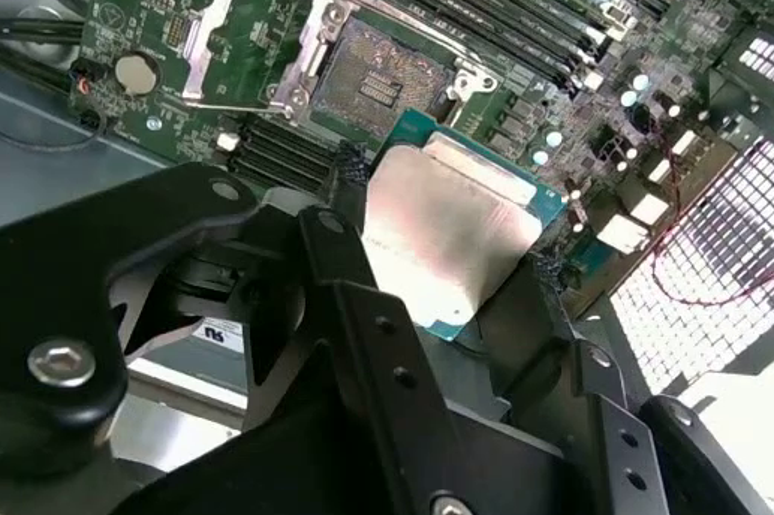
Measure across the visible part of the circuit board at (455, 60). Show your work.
Real span ≈ 31.8 cm
Edges: (80, 60), (714, 60)
Span in pixels = 714 - 80 = 634 px
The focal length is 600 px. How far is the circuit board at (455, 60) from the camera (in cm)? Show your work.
Distance from the camera = focal length * real span / span in pixels = 600 * 31.8 / 634 = 30.1 cm
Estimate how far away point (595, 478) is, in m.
0.082
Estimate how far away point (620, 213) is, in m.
0.315
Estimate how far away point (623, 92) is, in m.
0.299
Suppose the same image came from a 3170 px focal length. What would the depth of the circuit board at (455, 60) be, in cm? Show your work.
Distance from the camera = focal length * real span / span in pixels = 3170 * 31.8 / 634 = 159.0 cm
